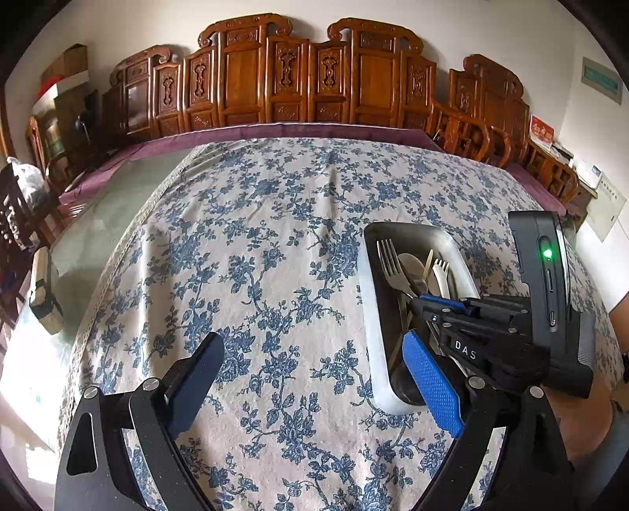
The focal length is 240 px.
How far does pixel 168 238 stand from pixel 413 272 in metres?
0.36

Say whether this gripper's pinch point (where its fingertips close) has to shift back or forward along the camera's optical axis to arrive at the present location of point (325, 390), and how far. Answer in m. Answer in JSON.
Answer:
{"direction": "forward", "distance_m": 0.075}

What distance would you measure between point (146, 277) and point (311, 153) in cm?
45.1

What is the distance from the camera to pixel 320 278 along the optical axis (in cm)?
29.1

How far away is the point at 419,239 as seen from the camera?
295 mm

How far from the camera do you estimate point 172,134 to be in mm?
1090

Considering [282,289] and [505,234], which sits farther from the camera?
[505,234]

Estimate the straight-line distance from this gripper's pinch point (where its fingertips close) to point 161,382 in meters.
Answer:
0.08

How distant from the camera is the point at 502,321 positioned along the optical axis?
155 millimetres

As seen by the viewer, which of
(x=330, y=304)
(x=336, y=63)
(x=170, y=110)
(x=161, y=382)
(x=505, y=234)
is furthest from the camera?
(x=170, y=110)

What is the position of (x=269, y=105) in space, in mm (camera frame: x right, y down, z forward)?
(-235, -846, 1039)

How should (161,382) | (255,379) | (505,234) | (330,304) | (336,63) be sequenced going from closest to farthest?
(161,382) < (255,379) < (330,304) < (505,234) < (336,63)

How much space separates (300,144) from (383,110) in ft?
2.65

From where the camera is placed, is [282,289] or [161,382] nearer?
[161,382]

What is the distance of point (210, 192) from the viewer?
41.9 cm

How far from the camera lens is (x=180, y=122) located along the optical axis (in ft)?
3.44

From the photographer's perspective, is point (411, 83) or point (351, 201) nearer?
point (351, 201)

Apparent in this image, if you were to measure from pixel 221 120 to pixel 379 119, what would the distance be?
856mm

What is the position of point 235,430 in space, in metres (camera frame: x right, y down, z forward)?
(-0.071, 0.147, 0.173)

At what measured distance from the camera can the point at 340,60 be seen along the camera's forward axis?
899 millimetres

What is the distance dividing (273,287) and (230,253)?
0.280ft

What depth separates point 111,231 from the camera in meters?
0.35

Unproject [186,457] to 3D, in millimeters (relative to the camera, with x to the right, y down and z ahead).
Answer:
(-116, 173, 146)

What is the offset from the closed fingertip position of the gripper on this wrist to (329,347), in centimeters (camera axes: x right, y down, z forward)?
(1.5, 4.5, 10.4)

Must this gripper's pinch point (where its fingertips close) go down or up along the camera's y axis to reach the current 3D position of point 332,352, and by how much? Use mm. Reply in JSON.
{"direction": "down", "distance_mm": 49}

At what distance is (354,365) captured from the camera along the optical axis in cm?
22.2

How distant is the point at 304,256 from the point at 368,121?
1.14 metres
